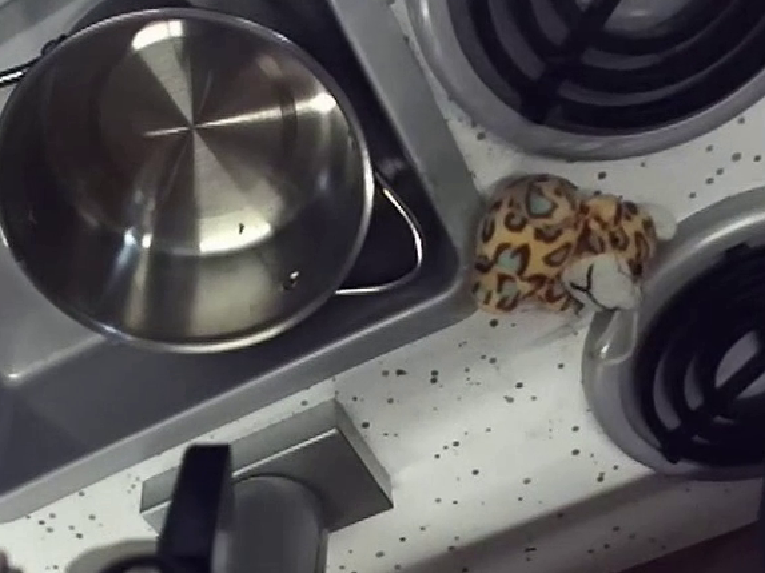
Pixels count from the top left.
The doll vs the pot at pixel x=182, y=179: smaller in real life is the doll.
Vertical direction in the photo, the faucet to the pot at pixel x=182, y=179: up.
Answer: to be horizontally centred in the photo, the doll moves left.
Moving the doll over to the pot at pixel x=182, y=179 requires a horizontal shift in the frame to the left.
